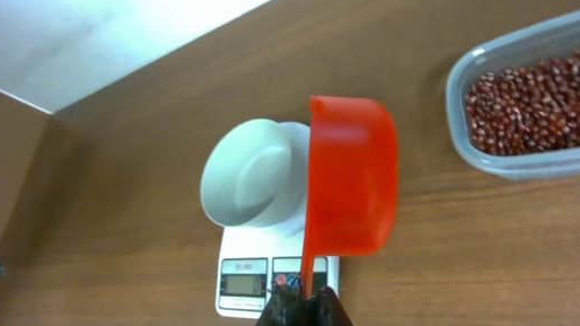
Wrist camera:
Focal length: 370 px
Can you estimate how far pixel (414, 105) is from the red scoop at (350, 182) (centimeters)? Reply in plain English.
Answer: The distance from the red scoop at (350, 182) to pixel (414, 105) is 34cm.
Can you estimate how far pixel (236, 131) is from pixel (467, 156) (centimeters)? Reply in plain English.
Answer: The distance from pixel (467, 156) to pixel (236, 131) is 24cm.
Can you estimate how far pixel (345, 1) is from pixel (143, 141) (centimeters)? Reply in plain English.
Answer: The distance from pixel (143, 141) to pixel (345, 1) is 43cm.
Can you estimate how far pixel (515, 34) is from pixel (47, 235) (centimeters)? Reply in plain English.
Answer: The distance from pixel (47, 235) to pixel (515, 34) is 86cm.
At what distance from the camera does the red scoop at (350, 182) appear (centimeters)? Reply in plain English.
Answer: From where the picture was taken, the red scoop at (350, 182) is about 9cm away.
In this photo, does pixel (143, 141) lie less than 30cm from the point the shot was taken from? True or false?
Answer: False.
